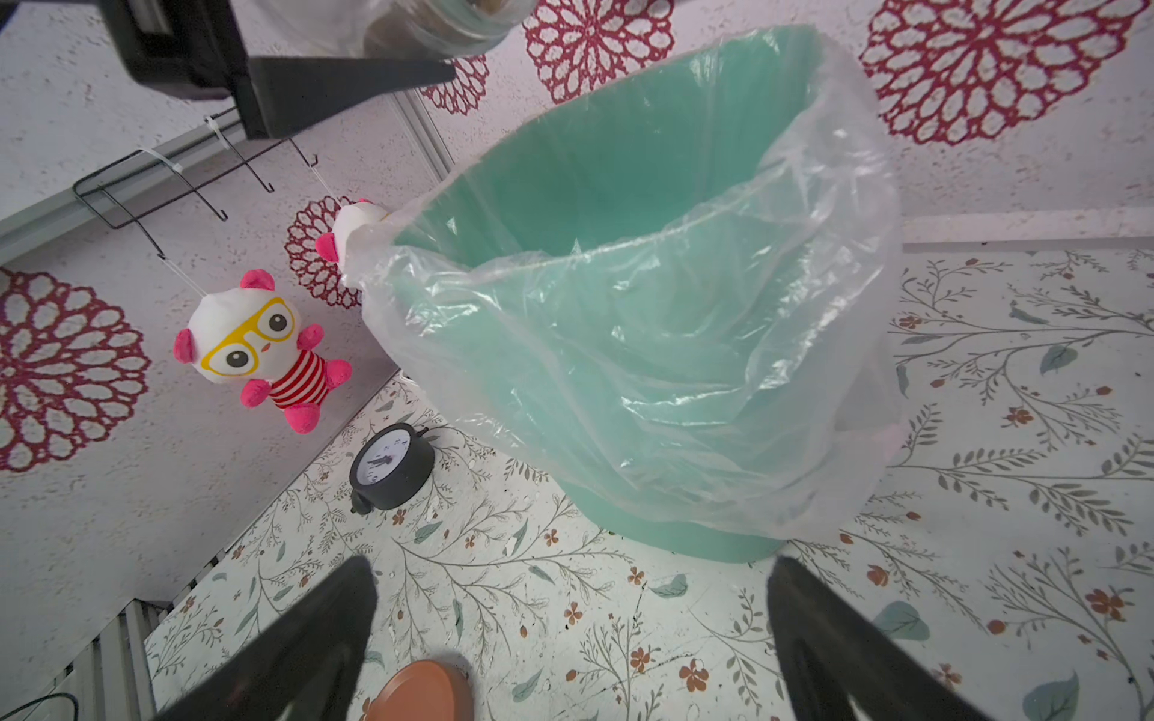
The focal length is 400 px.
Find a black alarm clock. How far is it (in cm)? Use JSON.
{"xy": [390, 471], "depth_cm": 44.5}
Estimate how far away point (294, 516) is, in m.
0.521
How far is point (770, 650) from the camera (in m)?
0.249
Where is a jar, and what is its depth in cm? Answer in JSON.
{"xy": [378, 28], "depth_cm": 14.7}
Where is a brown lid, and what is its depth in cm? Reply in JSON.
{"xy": [427, 692], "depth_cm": 29.4}
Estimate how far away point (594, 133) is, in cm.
30.3
